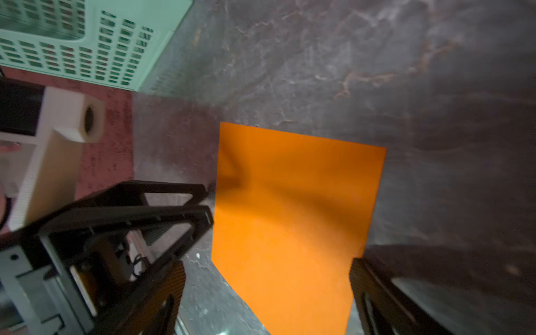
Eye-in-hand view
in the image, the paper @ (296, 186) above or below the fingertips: above
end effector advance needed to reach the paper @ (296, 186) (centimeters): 4.1
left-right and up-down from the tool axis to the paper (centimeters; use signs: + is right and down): (2.0, -2.1)
